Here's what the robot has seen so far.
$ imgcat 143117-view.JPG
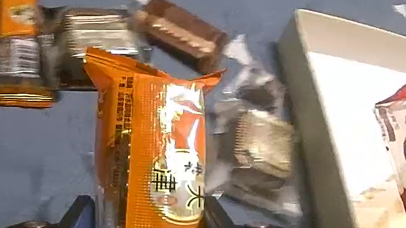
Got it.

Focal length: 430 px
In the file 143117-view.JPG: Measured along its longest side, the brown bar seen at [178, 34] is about 0.093 m.
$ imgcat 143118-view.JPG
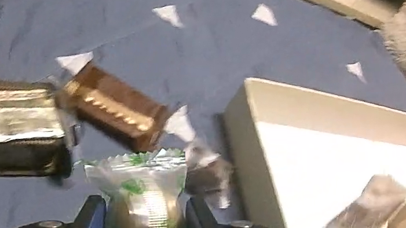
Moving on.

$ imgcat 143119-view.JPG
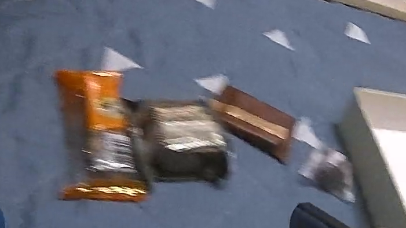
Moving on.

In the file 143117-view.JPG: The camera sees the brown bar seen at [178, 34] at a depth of 0.381 m.
